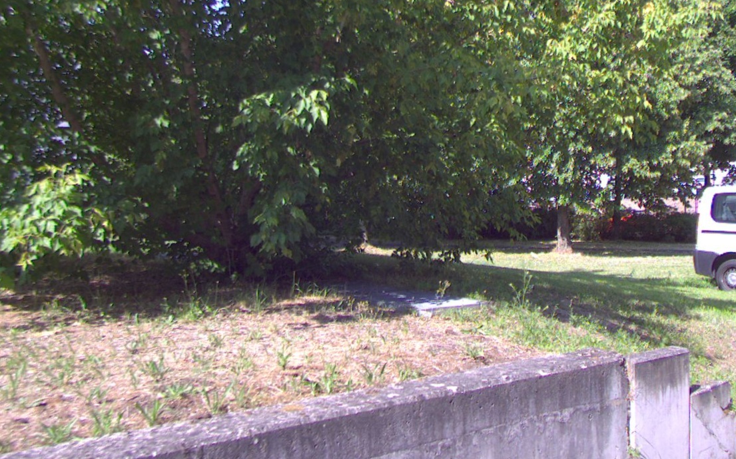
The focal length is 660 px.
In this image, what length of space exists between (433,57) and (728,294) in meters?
7.65

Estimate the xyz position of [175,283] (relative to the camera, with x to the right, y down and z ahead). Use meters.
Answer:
(-1.81, 0.49, 6.28)

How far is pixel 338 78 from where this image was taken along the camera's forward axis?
453cm

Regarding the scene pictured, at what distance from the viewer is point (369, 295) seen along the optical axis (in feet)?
17.7

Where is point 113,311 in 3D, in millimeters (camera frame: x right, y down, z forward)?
(-1729, 535, 4559)

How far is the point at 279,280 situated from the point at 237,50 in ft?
7.48

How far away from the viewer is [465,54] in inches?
176

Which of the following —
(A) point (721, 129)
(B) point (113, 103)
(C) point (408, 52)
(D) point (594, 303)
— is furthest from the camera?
(A) point (721, 129)

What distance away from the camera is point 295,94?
4.37 meters

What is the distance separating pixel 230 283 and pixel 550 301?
3026 mm

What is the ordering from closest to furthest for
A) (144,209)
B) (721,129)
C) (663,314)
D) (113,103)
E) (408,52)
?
(408,52), (144,209), (113,103), (663,314), (721,129)

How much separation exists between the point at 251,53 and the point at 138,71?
1454mm

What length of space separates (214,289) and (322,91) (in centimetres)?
236

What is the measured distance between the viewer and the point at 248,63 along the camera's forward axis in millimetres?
5556

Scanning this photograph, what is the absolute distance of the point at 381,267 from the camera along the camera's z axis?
786cm

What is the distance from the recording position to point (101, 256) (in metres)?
5.45

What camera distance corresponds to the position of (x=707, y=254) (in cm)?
1197

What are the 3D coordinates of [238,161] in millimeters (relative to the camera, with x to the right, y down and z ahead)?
(-982, -494, 5031)

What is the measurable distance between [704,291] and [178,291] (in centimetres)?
786

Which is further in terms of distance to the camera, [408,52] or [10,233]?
[408,52]

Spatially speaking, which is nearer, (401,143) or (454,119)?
(401,143)

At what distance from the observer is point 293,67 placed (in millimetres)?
4728

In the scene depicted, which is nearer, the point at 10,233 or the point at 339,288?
the point at 10,233
